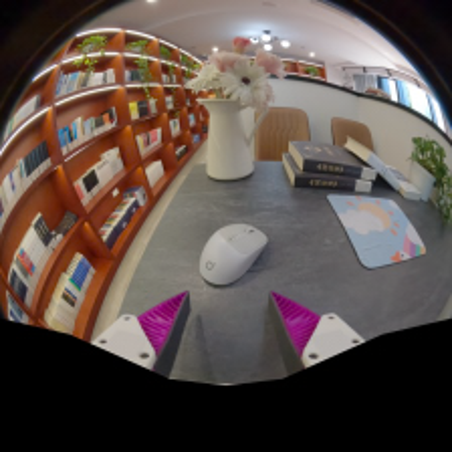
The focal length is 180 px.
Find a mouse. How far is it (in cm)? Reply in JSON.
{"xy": [229, 255], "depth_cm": 21.2}
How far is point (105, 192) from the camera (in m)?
1.077
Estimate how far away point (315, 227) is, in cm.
28.0
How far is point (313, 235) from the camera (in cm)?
26.8
